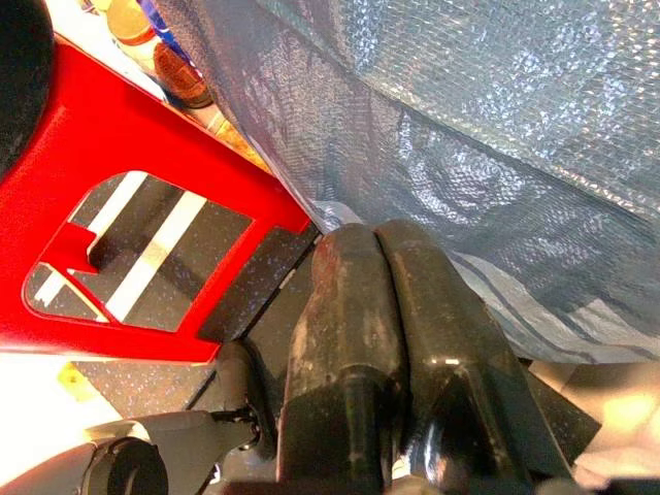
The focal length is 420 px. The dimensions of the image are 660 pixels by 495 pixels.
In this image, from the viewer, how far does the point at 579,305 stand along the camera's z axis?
22.9 cm

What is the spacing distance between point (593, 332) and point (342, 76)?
0.21m

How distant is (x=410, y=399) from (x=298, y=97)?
23.3cm

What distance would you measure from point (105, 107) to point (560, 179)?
345mm

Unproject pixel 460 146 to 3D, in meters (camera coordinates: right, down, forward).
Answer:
(0.056, -0.040, 0.180)

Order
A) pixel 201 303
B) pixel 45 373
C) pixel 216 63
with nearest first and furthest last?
pixel 216 63
pixel 201 303
pixel 45 373

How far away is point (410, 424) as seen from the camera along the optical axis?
0.06 meters

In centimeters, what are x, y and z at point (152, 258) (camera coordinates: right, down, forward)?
(-34.9, 3.5, 81.0)

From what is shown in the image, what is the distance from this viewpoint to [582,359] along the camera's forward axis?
0.32 m

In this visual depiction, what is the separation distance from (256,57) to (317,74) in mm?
71

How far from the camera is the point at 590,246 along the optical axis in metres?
0.18

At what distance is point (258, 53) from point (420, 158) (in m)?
0.14

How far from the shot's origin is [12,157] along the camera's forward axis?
0.31 meters

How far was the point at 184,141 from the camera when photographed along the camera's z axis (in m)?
0.43

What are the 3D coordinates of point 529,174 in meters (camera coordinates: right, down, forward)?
(0.080, -0.026, 0.166)

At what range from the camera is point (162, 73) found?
2.869 feet

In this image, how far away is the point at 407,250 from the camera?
74mm

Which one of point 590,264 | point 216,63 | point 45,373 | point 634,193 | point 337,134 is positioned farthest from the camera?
point 45,373

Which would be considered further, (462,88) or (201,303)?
(201,303)

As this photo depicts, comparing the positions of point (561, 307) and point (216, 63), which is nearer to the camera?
point (561, 307)

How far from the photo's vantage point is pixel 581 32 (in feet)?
0.38

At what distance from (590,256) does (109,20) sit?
0.99 meters

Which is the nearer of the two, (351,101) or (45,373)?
(351,101)
